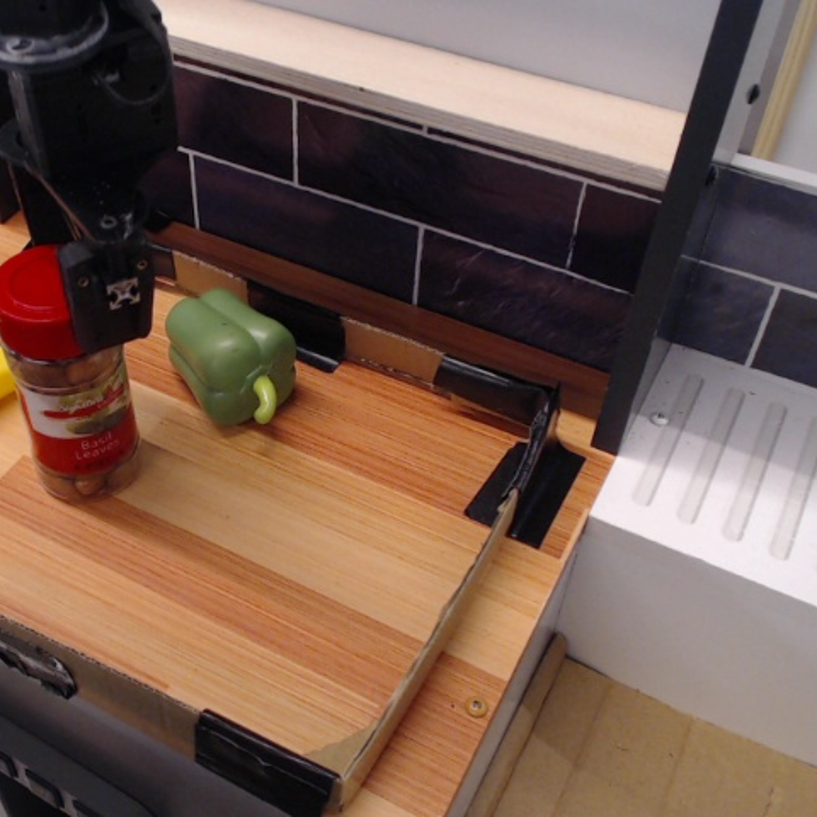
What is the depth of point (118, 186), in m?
0.329
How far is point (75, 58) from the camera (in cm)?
29.8
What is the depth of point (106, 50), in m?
0.306
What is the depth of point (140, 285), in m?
0.343
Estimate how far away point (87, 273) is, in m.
0.329
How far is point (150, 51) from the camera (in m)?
0.313
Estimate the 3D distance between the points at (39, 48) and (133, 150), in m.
0.049
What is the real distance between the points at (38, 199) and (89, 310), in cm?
7.0
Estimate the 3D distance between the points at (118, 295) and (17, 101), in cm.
6.8
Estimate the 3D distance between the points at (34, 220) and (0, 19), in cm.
10.6
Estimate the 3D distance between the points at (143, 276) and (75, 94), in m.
0.061
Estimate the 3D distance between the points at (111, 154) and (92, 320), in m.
0.058
